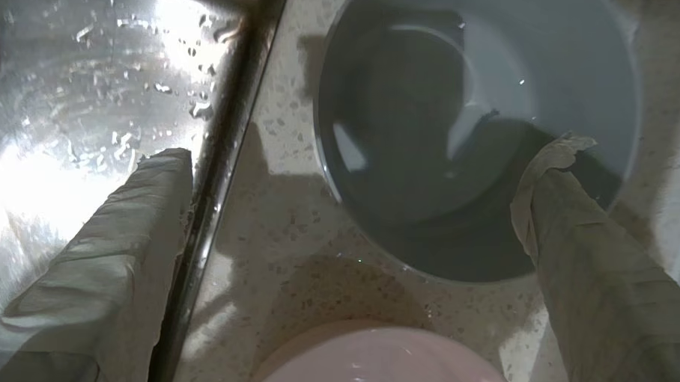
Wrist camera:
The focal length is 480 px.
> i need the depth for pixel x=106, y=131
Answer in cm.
37.6 centimeters
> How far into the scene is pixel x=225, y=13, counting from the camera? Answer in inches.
15.4 inches
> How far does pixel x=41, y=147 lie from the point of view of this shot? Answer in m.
0.366 meters
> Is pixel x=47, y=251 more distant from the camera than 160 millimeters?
Yep
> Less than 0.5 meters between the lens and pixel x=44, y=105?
Yep
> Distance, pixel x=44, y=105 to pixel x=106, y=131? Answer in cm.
5.1 centimeters
